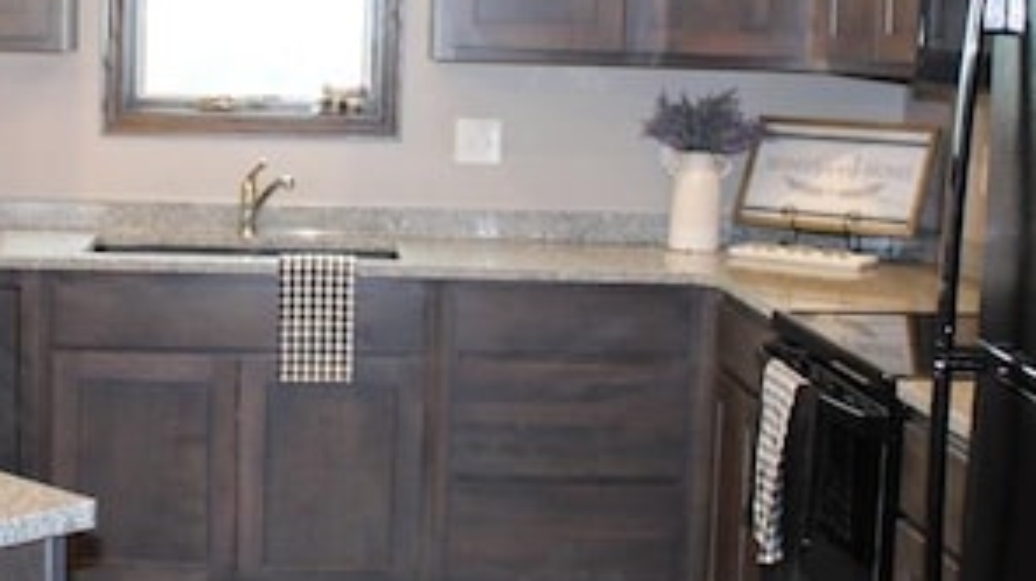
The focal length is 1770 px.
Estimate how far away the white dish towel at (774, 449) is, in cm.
326.0
